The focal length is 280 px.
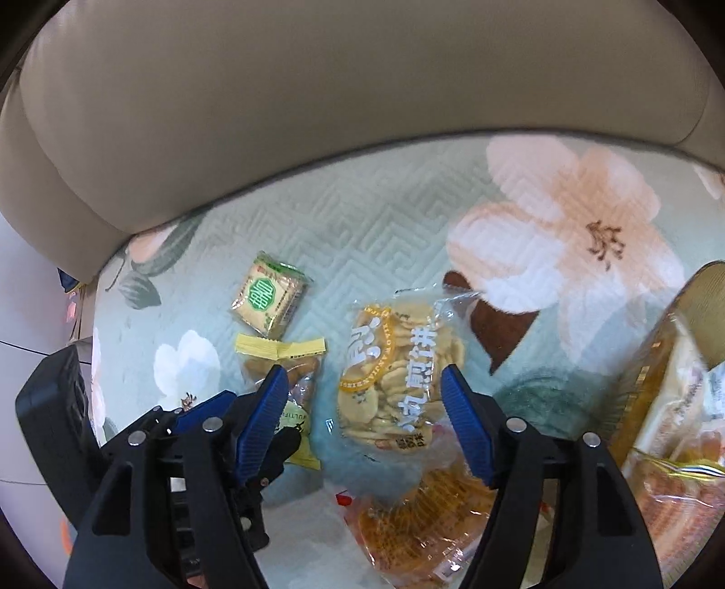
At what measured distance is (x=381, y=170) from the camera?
187mm

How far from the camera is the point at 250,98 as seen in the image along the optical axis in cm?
13.4

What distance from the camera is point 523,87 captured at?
122 mm

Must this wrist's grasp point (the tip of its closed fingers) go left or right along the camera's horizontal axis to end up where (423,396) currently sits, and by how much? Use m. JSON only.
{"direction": "right", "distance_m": 0.026}

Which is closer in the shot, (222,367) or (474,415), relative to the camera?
(474,415)

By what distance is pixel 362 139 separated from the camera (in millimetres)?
179

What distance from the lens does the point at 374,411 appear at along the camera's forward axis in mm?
129

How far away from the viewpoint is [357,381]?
0.449 ft

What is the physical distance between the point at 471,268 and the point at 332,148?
0.431ft

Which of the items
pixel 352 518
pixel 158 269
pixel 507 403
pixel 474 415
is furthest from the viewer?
pixel 158 269

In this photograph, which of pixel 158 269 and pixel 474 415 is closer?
pixel 474 415

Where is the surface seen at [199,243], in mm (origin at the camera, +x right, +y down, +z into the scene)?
(-159, -55, 232)

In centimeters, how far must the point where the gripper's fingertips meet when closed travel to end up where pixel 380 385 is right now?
0.8

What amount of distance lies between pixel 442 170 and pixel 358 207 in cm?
6.5

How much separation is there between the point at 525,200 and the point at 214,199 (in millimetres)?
261

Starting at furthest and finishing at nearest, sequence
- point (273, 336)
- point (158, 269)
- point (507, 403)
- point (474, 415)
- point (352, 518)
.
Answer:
1. point (158, 269)
2. point (273, 336)
3. point (507, 403)
4. point (352, 518)
5. point (474, 415)

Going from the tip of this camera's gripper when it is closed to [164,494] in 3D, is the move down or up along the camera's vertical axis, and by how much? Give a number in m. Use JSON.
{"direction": "down", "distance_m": 0.017}

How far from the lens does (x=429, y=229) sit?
0.18 m

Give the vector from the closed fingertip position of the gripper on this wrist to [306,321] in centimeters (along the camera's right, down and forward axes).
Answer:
(-4.0, -2.2, 5.8)

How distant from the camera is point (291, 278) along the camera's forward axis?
184 millimetres

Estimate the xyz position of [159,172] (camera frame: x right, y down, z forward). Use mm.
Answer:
(-179, -112, 178)

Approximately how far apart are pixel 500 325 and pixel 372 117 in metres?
0.16

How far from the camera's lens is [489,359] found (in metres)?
0.15

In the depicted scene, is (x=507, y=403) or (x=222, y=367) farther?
(x=222, y=367)

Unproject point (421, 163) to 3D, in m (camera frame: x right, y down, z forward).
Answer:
(0.040, -0.096, 0.179)

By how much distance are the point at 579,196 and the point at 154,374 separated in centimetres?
40.9

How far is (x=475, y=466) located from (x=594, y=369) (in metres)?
0.12
